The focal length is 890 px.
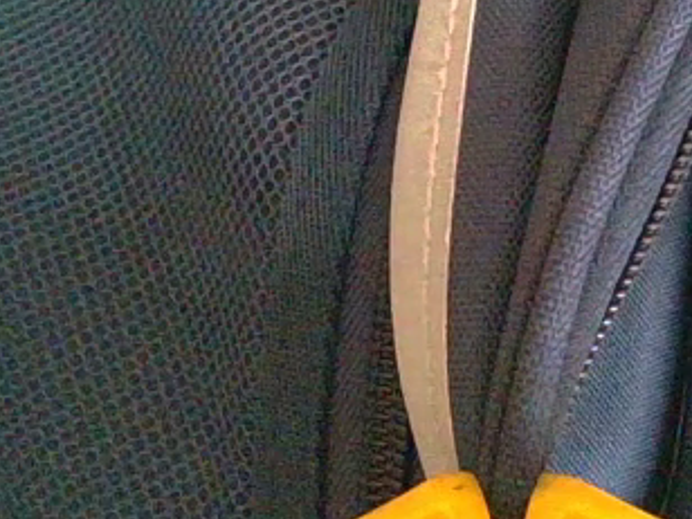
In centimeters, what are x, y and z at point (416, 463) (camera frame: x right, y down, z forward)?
(0.9, 2.6, 11.5)

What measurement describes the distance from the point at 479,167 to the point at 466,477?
40mm

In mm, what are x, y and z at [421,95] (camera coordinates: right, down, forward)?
(10, -22, 116)

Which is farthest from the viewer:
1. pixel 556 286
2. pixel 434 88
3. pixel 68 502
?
pixel 68 502

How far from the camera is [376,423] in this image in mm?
120

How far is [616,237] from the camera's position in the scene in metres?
0.094

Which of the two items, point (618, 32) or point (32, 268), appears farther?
point (32, 268)

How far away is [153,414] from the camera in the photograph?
14.2 cm

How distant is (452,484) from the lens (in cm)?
8.9

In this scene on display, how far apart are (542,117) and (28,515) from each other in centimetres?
9.4

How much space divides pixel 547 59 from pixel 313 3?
0.053 meters

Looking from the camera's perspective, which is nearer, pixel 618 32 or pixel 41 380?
pixel 618 32

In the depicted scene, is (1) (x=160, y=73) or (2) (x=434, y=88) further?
(1) (x=160, y=73)

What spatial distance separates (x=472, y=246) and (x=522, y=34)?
0.031 m

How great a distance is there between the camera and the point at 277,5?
153mm

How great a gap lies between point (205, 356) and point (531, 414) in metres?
0.068

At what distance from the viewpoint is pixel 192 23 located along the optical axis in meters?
0.156

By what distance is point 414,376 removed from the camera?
0.107m

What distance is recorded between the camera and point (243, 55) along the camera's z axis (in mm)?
153

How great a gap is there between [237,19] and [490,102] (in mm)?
58

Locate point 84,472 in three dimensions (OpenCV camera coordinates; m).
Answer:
(-0.038, 0.031, 0.140)

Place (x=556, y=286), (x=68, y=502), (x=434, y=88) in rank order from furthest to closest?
(x=68, y=502), (x=434, y=88), (x=556, y=286)

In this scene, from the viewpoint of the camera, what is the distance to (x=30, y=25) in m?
0.158
